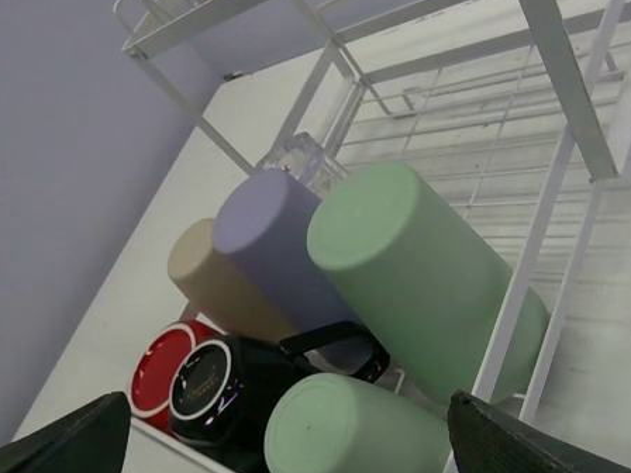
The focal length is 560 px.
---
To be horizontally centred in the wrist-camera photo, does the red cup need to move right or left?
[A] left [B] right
[B]

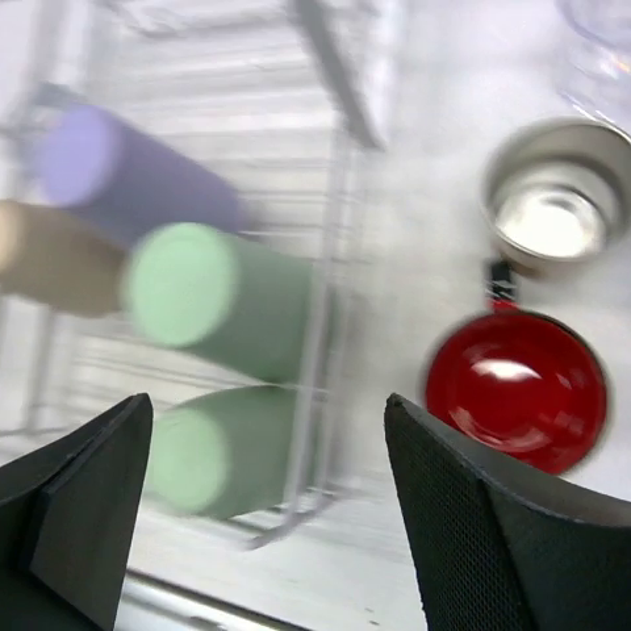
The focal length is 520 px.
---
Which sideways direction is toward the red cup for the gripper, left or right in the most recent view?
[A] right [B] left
[A]

